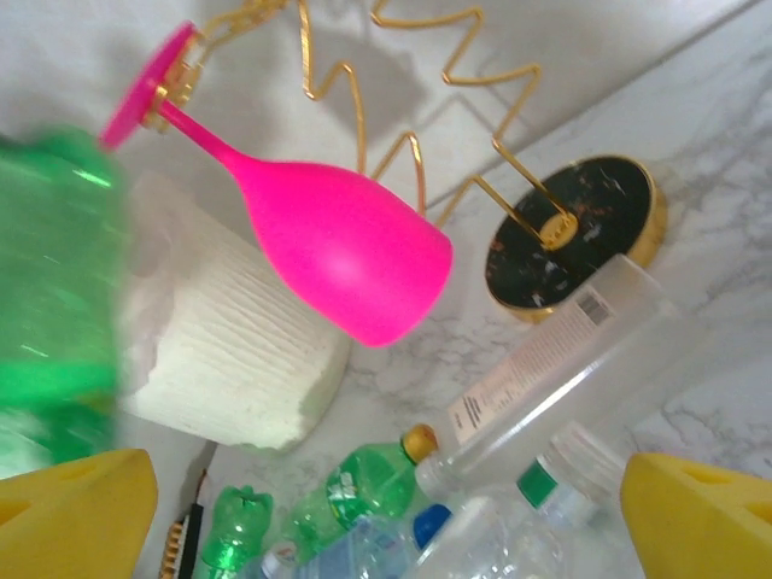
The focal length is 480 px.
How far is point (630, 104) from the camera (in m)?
0.436
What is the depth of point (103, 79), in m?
0.571
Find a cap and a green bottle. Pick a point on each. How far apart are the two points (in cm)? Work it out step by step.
Cap: at (430, 519), depth ≈ 31.3 cm
Green bottle: at (243, 512), depth ≈ 48.6 cm
Offset in the image plane ≈ 19.2 cm
Depth offset = 48.6 − 31.3 = 17.3 cm
Total distance = √(offset in the image plane² + depth offset²) = √(19.2² + 17.3²) = 25.8 cm
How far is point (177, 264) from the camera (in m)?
0.465
